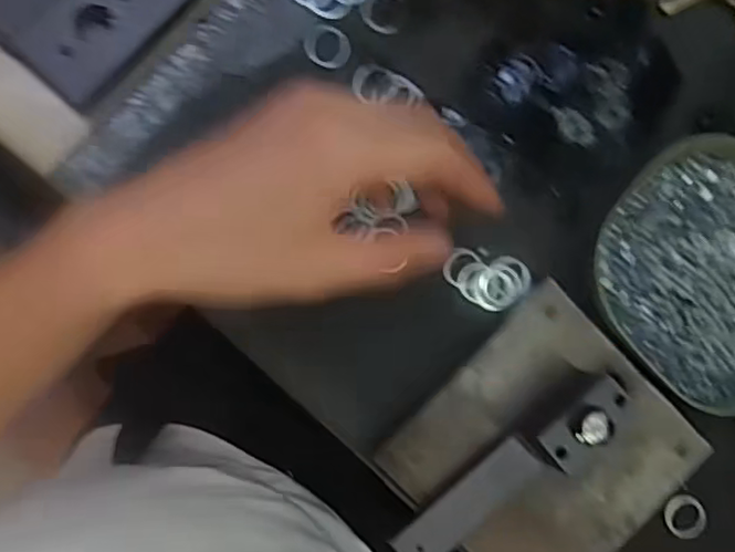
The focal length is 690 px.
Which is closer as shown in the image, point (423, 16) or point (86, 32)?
point (86, 32)

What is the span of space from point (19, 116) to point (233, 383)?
0.26 m

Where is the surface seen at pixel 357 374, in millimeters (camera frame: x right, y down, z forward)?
(-6, 60, 411)

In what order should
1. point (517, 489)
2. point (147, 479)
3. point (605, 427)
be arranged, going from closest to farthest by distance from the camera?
point (605, 427)
point (517, 489)
point (147, 479)

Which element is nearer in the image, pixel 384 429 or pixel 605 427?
pixel 605 427

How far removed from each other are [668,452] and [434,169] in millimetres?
252

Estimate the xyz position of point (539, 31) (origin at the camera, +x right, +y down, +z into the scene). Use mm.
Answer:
(105, -147, 438)

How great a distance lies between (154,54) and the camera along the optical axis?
0.41 meters

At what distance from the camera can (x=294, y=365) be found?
0.41 metres

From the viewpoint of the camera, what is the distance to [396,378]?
1.351 feet

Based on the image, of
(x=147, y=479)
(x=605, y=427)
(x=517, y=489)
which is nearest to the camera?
(x=605, y=427)

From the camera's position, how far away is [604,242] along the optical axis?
1.387 feet

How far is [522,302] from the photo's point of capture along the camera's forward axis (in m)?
0.42

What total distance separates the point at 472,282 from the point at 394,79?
0.13 meters

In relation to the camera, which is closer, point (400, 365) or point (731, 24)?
point (400, 365)

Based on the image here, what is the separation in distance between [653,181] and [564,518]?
21.0cm

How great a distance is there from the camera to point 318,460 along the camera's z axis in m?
0.58

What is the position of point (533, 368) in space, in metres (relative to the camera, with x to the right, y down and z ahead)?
(0.099, 0.057, 0.414)

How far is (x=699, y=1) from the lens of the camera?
1.468ft

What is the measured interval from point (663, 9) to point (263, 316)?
1.015ft

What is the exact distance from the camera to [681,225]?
43.8 centimetres

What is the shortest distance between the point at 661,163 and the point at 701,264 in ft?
0.23

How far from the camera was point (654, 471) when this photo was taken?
0.42 m
